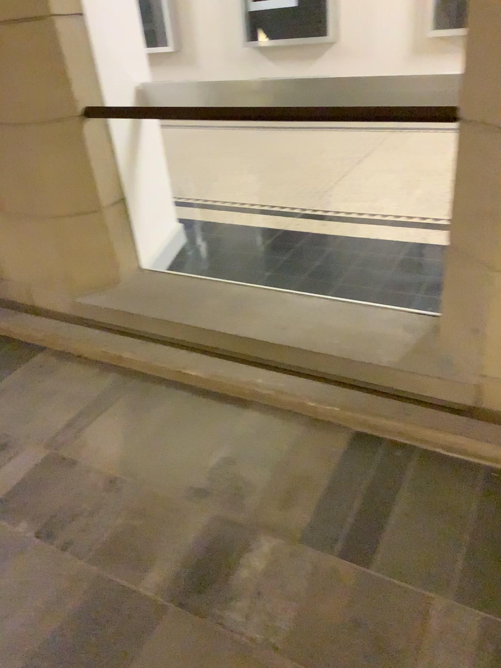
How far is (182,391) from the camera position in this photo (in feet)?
7.27

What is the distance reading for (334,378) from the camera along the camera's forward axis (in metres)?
2.18

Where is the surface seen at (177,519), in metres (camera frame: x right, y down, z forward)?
(-0.22, 0.58, 1.67)

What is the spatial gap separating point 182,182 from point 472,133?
3235 mm

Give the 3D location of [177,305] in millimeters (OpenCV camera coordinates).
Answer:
(-334, -100, 2580)

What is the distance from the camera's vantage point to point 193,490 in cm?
176

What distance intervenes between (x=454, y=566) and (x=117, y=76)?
7.71 feet

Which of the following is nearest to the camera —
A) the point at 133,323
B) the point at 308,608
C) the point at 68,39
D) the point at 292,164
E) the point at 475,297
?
the point at 308,608

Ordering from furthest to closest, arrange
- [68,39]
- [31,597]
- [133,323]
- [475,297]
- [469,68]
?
1. [133,323]
2. [68,39]
3. [475,297]
4. [469,68]
5. [31,597]

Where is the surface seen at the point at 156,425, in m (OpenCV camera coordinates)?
(-0.34, 0.36, 2.05)

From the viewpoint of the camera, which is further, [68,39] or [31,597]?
[68,39]

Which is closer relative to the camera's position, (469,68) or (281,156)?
(469,68)

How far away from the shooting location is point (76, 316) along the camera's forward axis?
2.76m

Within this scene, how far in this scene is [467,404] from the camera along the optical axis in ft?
6.34

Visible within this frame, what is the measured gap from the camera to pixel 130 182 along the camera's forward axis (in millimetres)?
2705

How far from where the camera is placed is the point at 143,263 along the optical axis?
115 inches

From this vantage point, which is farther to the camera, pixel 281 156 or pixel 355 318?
pixel 281 156

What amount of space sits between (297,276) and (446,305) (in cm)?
106

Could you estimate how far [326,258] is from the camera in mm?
3084

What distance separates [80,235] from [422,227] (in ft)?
6.52

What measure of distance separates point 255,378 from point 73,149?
4.21ft

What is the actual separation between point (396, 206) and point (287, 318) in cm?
172

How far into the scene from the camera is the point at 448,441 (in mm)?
1771
